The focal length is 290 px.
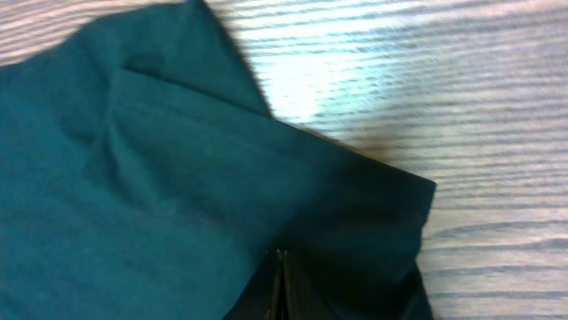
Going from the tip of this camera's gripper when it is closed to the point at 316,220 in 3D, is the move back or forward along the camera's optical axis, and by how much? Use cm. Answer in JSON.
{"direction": "forward", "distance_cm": 4.4}

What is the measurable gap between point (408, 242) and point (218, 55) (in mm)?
125

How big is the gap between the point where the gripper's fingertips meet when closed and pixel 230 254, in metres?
0.063

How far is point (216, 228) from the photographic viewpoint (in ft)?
0.490

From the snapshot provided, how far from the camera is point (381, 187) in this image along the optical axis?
132 mm

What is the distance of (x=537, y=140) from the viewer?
0.122 m

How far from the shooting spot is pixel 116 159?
0.153 metres

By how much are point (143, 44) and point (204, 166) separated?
68 millimetres

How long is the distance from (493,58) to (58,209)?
9.37 inches

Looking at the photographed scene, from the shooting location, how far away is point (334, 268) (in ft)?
0.453

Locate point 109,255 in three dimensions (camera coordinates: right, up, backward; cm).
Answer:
(-9.9, -5.5, -16.4)

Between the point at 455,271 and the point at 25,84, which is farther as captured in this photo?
the point at 25,84

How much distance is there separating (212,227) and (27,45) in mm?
150

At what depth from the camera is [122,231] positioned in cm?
16.1

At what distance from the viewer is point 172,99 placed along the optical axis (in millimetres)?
143

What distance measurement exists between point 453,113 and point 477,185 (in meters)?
0.034

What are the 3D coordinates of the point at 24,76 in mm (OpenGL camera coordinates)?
(-145, 46, -161)

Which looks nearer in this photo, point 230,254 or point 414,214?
point 414,214

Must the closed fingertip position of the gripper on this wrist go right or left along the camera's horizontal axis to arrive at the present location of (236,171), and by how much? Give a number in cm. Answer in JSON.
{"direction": "left", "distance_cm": 2.2}

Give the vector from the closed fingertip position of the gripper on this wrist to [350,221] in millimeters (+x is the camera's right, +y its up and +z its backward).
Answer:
(32, 5, -40)

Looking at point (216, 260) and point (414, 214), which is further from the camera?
point (216, 260)

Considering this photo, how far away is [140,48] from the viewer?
14.4 cm

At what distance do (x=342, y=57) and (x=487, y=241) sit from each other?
0.349 feet

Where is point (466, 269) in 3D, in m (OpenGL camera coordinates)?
(0.085, -0.051, -0.132)

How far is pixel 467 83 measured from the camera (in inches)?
4.90
